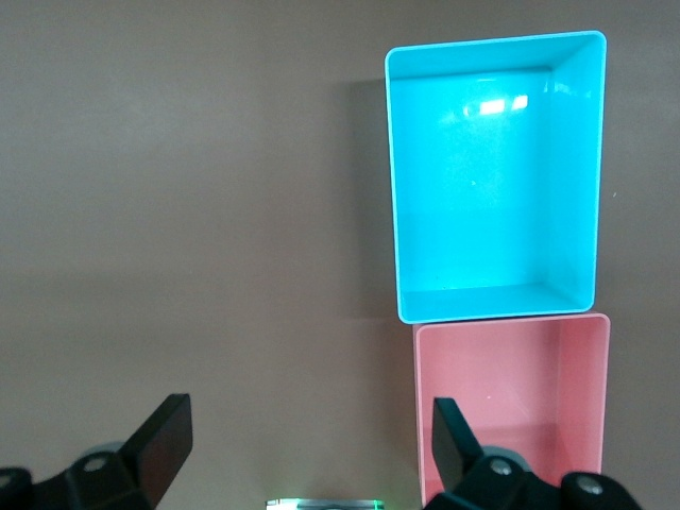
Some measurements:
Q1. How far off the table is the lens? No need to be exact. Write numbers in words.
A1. fifty-eight centimetres

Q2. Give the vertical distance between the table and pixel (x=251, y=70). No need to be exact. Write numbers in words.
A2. zero centimetres

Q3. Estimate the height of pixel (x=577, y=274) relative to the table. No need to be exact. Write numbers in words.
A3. seven centimetres

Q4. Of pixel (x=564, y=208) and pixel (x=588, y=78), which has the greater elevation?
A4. pixel (x=588, y=78)

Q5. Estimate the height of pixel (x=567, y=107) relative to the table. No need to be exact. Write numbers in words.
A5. four centimetres

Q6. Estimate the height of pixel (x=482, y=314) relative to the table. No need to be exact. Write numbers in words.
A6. ten centimetres

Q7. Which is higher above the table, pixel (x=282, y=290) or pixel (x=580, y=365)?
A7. pixel (x=580, y=365)

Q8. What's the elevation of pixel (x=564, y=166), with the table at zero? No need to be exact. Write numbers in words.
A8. four centimetres

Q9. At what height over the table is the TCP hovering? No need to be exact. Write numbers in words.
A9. forty-three centimetres

